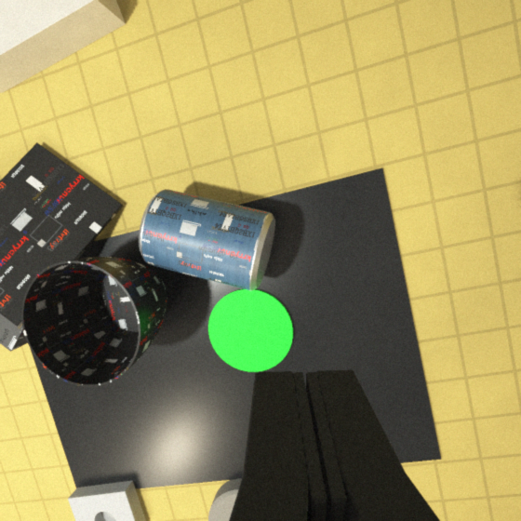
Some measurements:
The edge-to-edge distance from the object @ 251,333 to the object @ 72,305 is 0.046 meters.
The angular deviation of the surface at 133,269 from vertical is 9 degrees.
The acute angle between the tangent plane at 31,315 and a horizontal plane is 89 degrees.
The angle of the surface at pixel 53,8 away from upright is 90 degrees.
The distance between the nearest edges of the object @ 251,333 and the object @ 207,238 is 0.020 meters.
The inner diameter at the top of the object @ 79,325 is 0.111 meters.
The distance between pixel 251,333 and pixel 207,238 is 0.130 meters.
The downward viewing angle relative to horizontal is 76 degrees.
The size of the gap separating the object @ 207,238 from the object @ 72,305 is 0.011 meters.
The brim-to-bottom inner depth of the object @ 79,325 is 0.093 meters.
